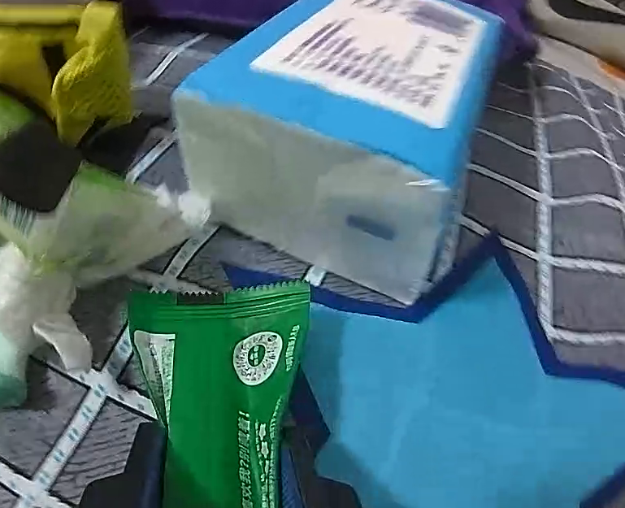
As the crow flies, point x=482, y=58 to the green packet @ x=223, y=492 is 0.178 m.
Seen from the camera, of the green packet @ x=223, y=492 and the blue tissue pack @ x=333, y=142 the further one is the blue tissue pack.
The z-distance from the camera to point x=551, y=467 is 0.126 m.
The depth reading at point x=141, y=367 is 0.122 m.
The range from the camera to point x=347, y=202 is 0.148 m.
